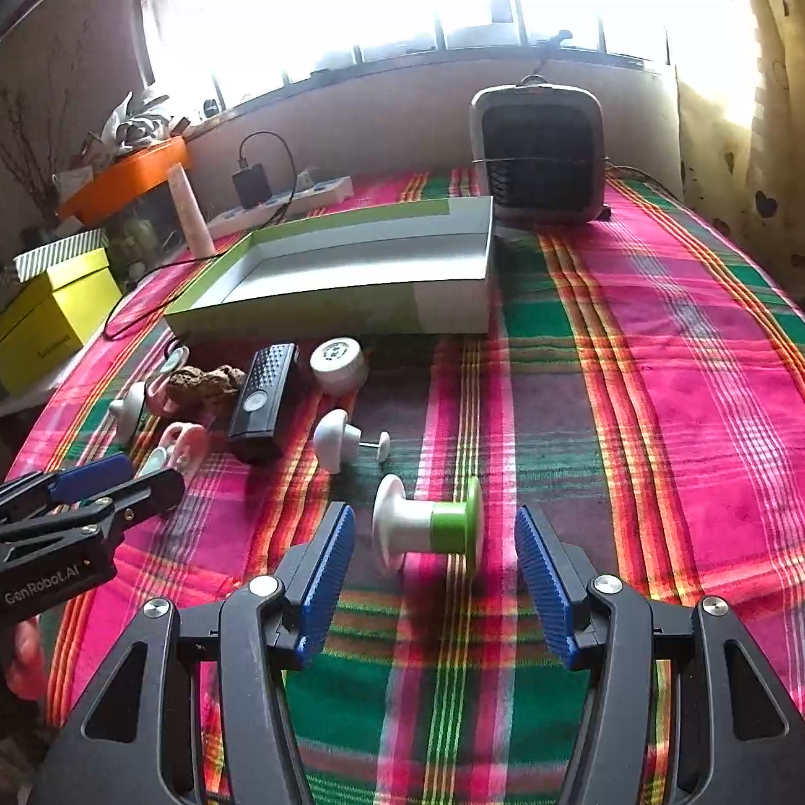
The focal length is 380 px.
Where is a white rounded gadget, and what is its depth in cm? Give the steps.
Position in the image: (339, 367)
Endpoints: (314, 376), (363, 356)
Size in the image = √((363 - 314)² + (376 - 356)²) = 53 px
Actual size ≈ 2.6 cm
Depth = focal length × actual size / size in the image = 380 × 2.6 / 53 = 18.6 cm
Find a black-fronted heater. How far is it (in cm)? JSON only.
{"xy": [539, 155], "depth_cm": 25.4}
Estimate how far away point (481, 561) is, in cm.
12.4
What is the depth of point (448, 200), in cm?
27.9
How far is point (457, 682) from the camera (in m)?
0.097
